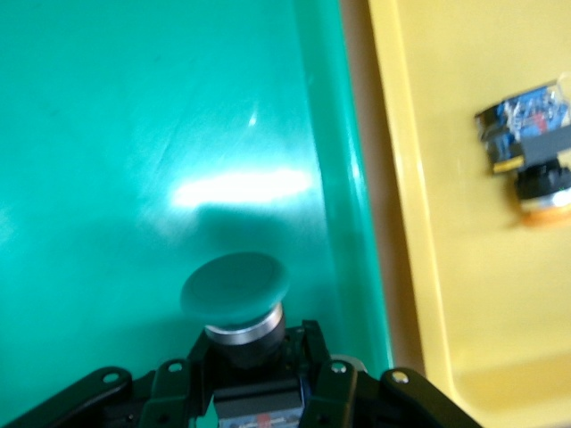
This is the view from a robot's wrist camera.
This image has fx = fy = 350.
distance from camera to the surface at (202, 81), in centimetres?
Depth: 20.4 centimeters.
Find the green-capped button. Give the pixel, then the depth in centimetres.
(235, 291), 12.6 centimeters
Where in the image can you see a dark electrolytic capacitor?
I can't spot any dark electrolytic capacitor.
